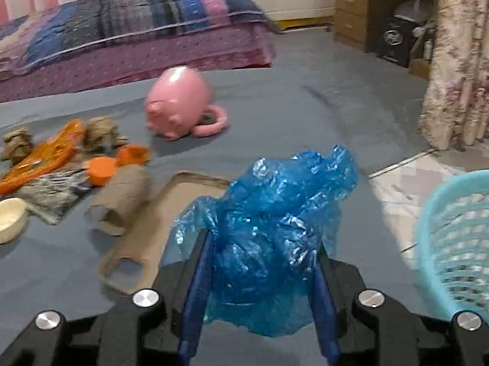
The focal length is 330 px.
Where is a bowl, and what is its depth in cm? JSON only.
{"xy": [1, 224], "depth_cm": 27.6}
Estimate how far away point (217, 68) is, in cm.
135.7
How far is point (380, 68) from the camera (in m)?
1.989
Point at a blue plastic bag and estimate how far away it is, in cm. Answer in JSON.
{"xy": [275, 217], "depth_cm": 12.2}
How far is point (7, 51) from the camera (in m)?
1.052
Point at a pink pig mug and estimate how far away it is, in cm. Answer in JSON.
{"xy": [178, 100], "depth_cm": 38.6}
